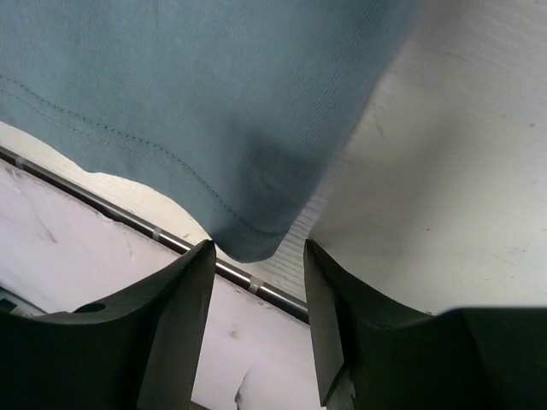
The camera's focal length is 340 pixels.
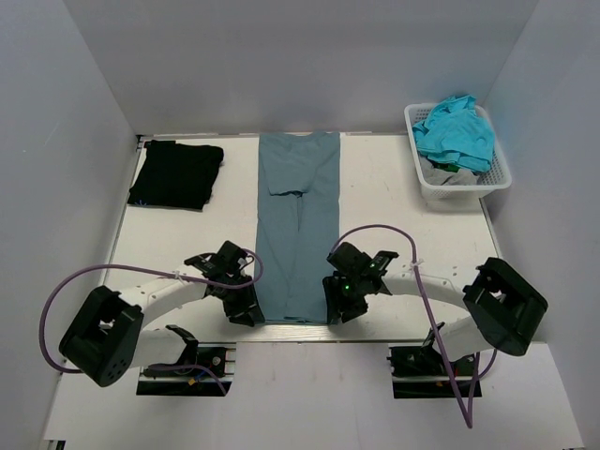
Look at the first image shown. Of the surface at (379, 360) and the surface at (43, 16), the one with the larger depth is the surface at (43, 16).
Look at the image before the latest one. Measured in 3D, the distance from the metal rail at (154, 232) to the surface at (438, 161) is 15 cm.
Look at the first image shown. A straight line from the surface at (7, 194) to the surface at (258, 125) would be 23 cm long.
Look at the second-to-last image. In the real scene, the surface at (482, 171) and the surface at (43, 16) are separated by 15 cm, point to point.
